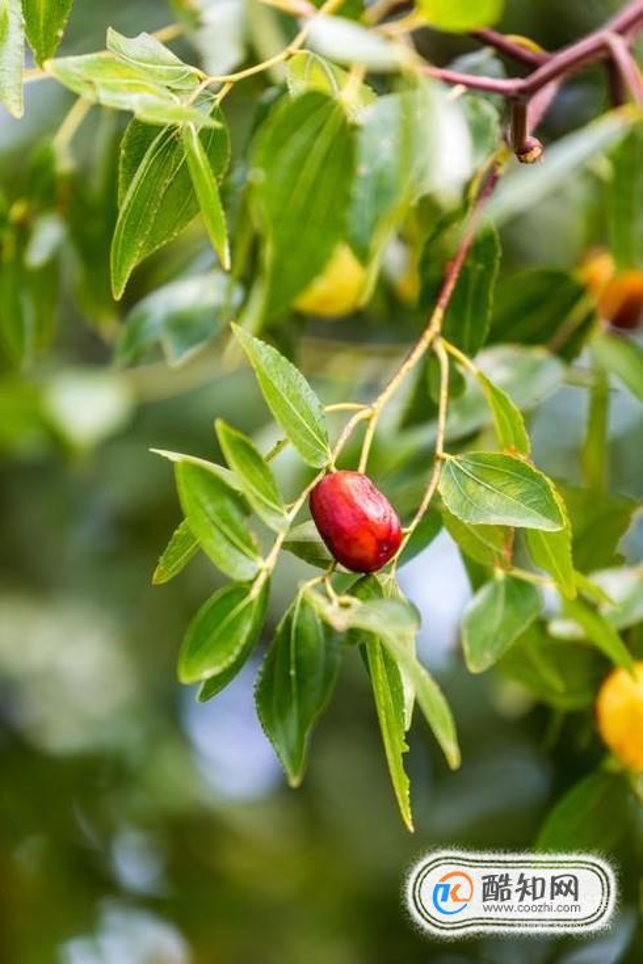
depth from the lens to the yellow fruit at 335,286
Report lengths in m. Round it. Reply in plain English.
The yellow fruit at 335,286 is at a depth of 0.75 m.
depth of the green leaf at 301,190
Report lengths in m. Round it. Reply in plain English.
The green leaf at 301,190 is at a depth of 0.58 m.
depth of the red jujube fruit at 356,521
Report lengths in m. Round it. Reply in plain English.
The red jujube fruit at 356,521 is at a depth of 0.50 m.
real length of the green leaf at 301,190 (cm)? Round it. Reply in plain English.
The length of the green leaf at 301,190 is about 5 cm.
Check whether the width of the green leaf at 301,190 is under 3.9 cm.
Yes
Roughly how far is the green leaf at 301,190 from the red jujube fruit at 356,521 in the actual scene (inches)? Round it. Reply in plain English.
Taking depth into account, the green leaf at 301,190 and the red jujube fruit at 356,521 are 5 in apart.
